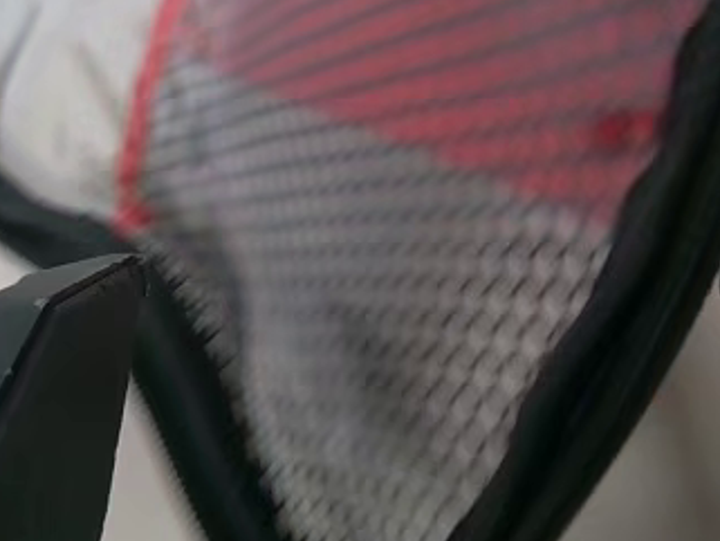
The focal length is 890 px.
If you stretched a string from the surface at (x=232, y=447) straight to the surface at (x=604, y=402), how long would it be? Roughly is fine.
around 59 millimetres

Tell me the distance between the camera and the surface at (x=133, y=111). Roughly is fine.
around 186 millimetres

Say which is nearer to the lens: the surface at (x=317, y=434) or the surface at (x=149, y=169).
the surface at (x=317, y=434)

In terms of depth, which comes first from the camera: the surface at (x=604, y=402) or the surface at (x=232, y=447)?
the surface at (x=604, y=402)

